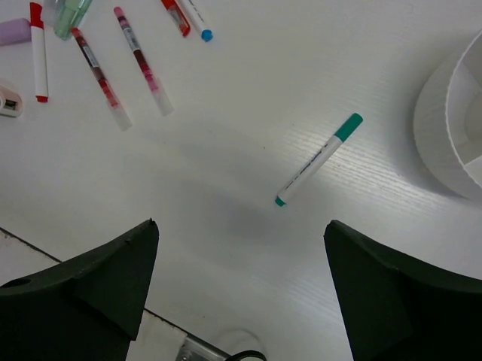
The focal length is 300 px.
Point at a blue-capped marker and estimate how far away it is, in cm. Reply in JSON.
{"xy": [345, 131], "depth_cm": 29.9}
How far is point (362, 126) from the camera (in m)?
0.30
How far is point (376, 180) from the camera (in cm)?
30.0
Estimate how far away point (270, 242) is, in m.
0.33
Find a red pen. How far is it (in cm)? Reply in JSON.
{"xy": [173, 10], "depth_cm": 33.1}
